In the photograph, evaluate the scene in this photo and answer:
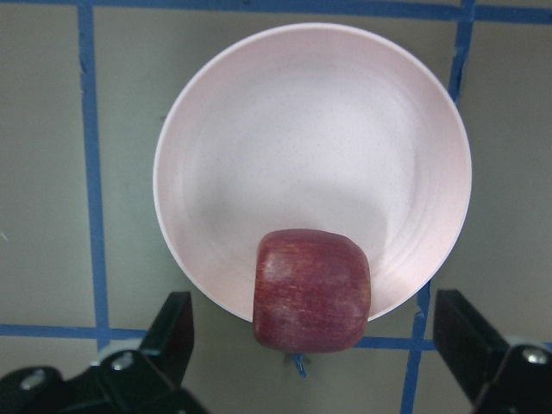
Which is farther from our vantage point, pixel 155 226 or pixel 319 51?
pixel 155 226

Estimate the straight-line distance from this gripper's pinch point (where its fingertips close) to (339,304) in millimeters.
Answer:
60

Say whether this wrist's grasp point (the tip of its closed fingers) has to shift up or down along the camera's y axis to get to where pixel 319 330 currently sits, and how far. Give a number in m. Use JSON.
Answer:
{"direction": "down", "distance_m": 0.028}

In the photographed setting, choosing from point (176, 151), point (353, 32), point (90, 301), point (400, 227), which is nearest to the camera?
point (353, 32)

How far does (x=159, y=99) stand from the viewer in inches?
10.32

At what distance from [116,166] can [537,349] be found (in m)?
0.255

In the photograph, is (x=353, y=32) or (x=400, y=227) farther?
(x=400, y=227)

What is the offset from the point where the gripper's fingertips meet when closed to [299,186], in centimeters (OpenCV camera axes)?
(0.0, -5.1, 11.2)

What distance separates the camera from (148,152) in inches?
10.65

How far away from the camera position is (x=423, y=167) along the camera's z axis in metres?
0.264

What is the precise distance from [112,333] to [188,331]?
19.7 cm

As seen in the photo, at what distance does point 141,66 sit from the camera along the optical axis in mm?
257

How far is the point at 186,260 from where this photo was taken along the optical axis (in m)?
0.263

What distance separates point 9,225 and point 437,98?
11.72 inches

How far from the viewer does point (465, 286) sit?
0.296 meters

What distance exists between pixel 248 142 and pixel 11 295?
21.1 cm

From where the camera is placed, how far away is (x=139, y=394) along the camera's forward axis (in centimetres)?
8.0

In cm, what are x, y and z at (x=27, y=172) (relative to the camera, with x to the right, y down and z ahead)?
(-17.4, -2.3, 27.3)

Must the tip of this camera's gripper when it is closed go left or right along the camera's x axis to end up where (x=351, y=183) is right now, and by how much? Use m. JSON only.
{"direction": "right", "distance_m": 0.035}

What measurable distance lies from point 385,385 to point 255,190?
0.187m

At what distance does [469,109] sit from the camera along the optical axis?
26.3cm

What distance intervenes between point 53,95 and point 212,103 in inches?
4.20

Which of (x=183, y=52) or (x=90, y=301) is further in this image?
(x=90, y=301)

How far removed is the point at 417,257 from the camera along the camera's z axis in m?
0.270

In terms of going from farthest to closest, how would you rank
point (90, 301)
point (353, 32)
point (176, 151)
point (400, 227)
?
point (90, 301), point (400, 227), point (176, 151), point (353, 32)

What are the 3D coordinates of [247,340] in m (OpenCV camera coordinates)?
(-0.027, 0.103, 0.307)

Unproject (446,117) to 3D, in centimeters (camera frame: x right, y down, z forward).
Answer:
(9.7, -5.2, 24.1)
